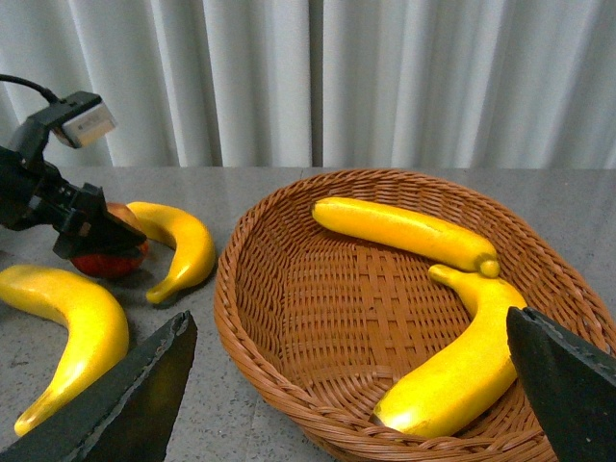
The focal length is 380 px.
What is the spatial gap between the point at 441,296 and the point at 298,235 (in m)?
0.157

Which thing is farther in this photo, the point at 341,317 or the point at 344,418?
the point at 341,317

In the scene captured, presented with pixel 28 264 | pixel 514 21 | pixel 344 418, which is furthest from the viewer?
pixel 514 21

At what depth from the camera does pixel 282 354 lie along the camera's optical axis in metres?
0.277

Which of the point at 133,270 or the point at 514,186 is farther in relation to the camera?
the point at 514,186

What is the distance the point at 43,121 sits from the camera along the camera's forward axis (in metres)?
0.284

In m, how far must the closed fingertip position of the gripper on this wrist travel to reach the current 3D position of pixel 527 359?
0.047

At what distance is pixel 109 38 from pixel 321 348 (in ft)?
1.899

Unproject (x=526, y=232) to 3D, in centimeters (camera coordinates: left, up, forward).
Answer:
(-18.5, 0.3, 32.3)

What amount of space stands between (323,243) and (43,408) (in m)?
0.272

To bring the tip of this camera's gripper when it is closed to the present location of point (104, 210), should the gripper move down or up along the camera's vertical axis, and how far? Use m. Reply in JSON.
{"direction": "up", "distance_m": 0.044}

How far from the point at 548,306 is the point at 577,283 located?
25mm

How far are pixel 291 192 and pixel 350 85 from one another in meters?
0.289

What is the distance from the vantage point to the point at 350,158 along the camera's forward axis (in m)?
0.677

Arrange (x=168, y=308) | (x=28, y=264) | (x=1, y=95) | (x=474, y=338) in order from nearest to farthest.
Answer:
(x=474, y=338)
(x=168, y=308)
(x=28, y=264)
(x=1, y=95)

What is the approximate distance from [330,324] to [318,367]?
4.4 centimetres

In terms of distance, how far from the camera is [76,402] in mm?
67

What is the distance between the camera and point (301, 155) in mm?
663

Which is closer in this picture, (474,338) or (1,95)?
(474,338)

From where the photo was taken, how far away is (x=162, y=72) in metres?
0.619

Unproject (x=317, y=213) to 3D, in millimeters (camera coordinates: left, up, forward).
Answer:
(-9, 23, 397)

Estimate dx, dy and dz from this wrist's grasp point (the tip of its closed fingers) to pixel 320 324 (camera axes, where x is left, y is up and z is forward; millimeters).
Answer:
(-1, -49, 206)

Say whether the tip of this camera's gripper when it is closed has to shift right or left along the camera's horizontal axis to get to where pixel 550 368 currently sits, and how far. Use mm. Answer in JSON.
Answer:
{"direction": "right", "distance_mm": 46}

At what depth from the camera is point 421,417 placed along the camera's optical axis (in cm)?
19.5

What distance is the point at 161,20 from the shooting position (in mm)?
557

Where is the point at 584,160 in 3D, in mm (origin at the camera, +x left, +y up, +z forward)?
(-473, 129, 650)

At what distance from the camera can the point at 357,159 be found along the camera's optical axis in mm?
686
